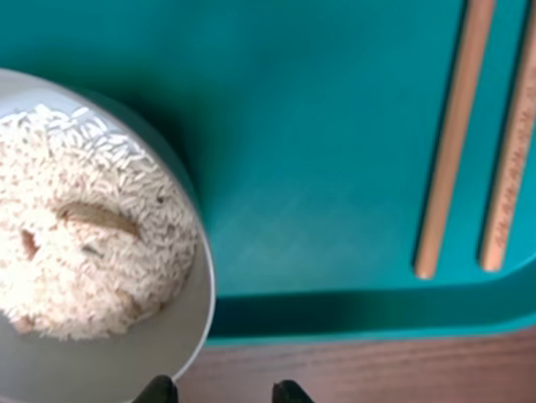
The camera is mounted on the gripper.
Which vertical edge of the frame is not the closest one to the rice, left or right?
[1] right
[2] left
[1] right
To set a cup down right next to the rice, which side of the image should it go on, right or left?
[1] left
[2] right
[1] left
